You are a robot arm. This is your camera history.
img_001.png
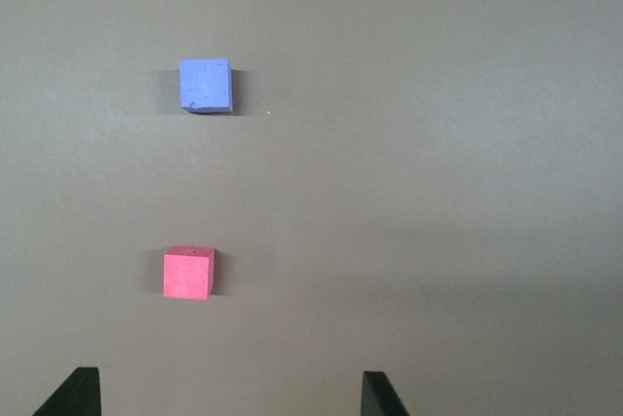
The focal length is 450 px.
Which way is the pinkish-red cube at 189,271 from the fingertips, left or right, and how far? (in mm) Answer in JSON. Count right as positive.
{"right_mm": -83}
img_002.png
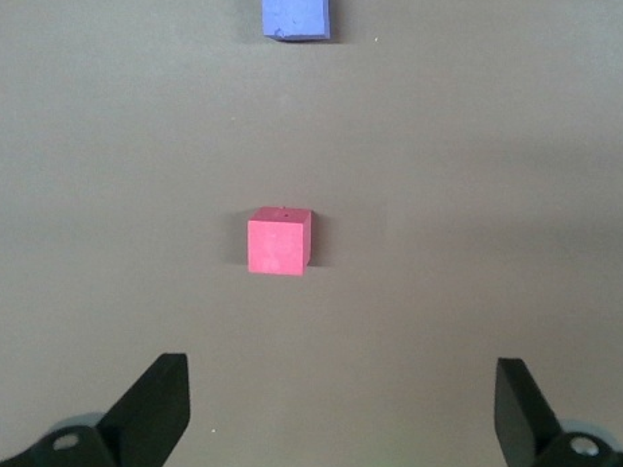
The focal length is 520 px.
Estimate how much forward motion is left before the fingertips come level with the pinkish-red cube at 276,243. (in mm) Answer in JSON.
{"result_mm": 394}
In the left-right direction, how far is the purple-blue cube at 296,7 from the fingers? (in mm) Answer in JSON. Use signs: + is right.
{"right_mm": -68}
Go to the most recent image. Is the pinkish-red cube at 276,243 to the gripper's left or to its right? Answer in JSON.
{"result": "left"}
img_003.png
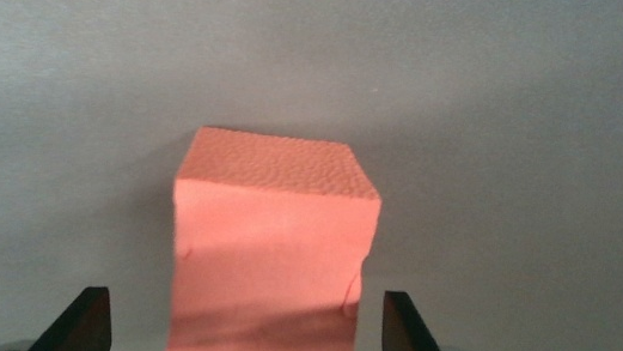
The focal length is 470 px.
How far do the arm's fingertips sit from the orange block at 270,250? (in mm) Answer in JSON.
{"result_mm": 49}
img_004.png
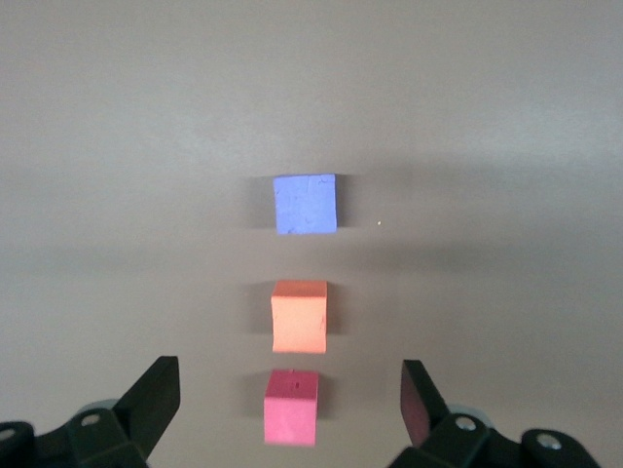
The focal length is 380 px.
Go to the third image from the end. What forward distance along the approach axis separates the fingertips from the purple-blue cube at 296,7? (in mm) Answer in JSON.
{"result_mm": 368}
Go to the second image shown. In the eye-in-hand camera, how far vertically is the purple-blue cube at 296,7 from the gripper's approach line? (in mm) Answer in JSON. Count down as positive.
{"down_mm": -211}
